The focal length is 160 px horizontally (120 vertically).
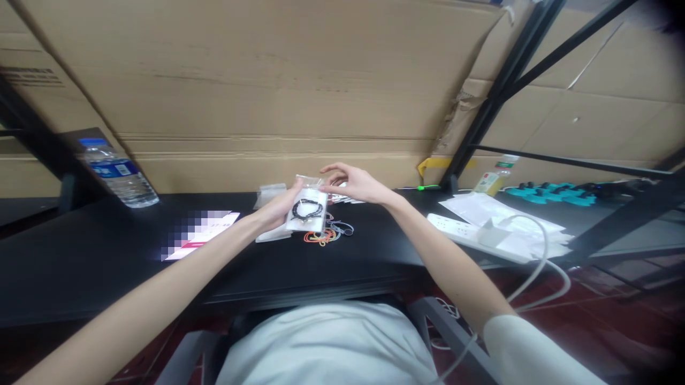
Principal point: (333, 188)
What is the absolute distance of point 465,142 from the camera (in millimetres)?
547

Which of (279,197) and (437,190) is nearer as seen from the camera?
(279,197)

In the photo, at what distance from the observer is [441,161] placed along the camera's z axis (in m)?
0.589

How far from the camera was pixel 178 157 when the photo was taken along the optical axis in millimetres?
493

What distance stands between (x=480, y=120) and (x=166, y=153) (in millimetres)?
946

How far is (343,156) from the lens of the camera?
540 millimetres

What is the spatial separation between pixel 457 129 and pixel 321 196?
1.730 ft

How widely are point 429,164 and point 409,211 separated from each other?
0.431 meters

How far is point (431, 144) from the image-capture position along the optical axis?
0.580 meters

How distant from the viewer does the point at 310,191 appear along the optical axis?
32.6cm

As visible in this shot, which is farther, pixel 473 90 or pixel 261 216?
pixel 473 90

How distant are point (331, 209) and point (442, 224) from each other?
0.279 meters

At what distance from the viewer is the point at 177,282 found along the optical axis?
0.207 metres

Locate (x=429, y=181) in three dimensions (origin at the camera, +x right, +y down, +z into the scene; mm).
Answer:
(373, -37, 640)

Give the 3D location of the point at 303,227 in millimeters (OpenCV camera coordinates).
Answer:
(-57, 96, 311)

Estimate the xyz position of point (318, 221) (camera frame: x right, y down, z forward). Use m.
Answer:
(-0.029, 0.083, 0.315)

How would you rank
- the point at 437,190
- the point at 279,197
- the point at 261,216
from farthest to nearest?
the point at 437,190, the point at 279,197, the point at 261,216

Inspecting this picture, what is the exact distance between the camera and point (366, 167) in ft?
1.872

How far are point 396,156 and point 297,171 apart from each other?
349 mm

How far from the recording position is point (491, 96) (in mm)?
454

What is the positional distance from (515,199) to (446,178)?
29.8 cm

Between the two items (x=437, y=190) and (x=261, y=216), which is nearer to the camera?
(x=261, y=216)

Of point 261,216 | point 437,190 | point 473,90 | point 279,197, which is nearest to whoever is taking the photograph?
point 261,216
